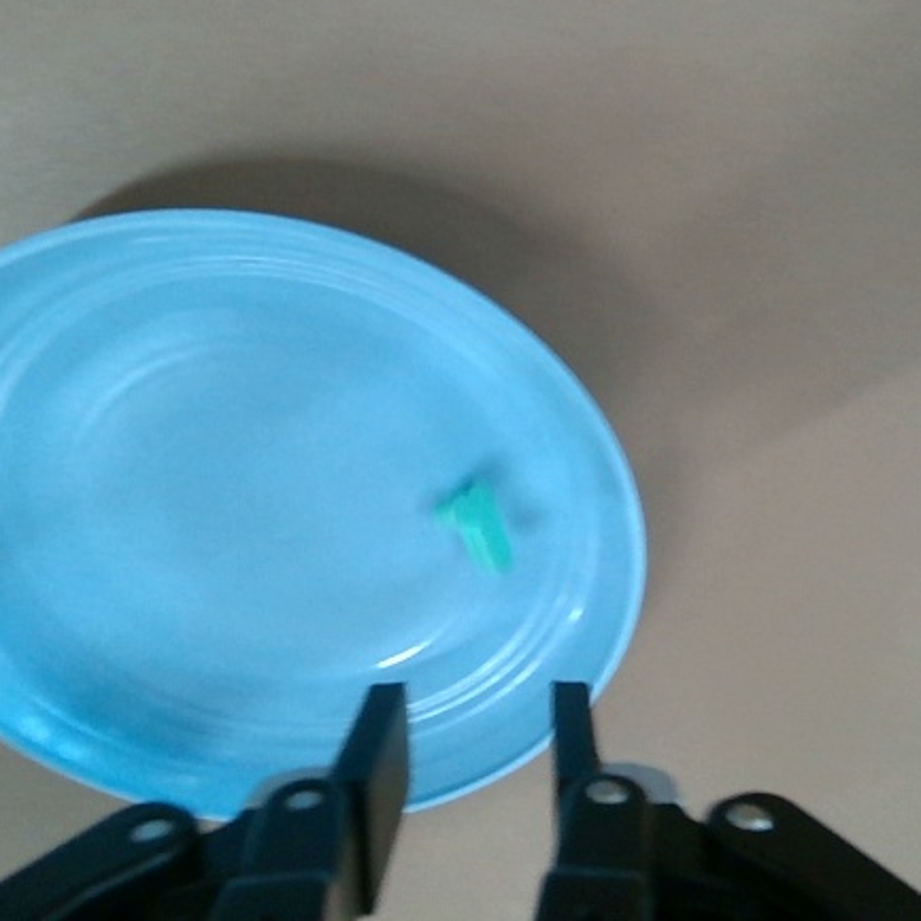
Input: What planar nudge makes the fingers point straight at the blue plate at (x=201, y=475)? In centimeters, please. No need to be exact.
Output: Left by 8 cm, up by 4 cm.
Input: what's the forward distance to the blue plate from the fingertips along the tool axis
In centimeters, please. No need to be exact.
Output: About 6 cm.
